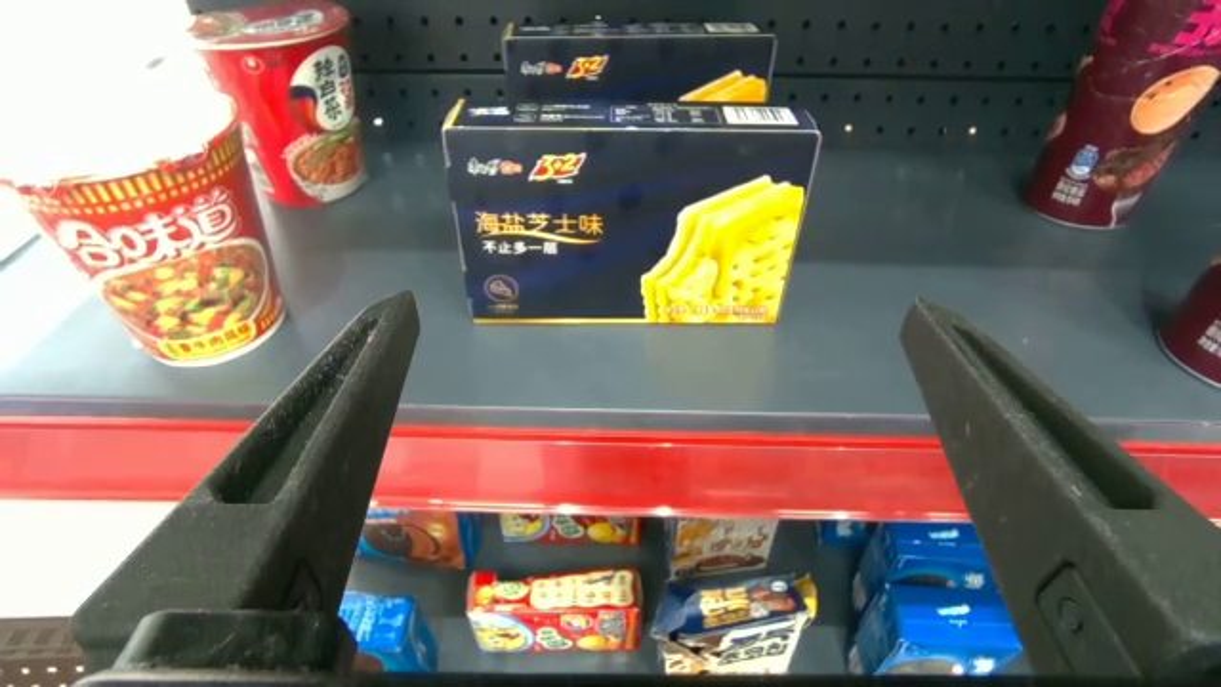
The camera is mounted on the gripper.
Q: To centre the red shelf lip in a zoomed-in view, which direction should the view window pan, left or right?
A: left
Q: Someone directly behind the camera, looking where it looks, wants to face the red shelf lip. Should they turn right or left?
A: left
